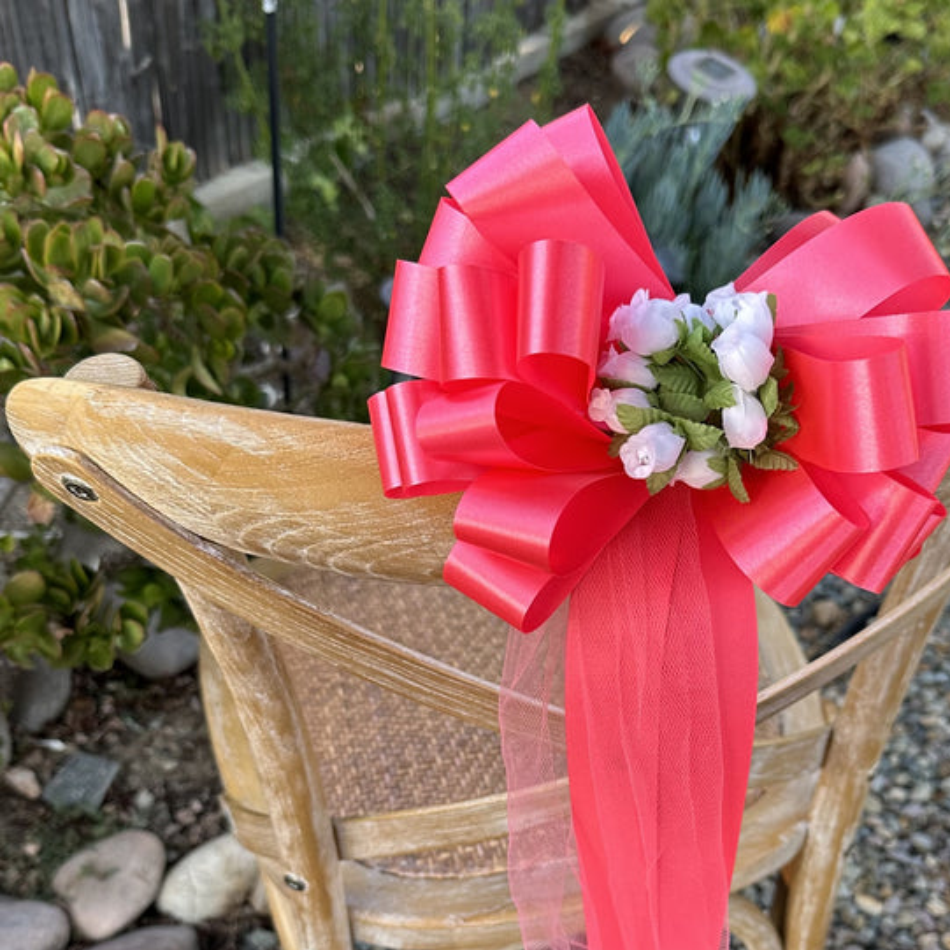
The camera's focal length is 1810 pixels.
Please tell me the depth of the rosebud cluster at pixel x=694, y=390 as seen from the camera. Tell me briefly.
About 81.9 centimeters from the camera.

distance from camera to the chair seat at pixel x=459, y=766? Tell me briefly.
It's 128.1 centimeters away.

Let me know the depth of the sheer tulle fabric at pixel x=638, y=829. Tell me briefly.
Its depth is about 96.3 centimeters.

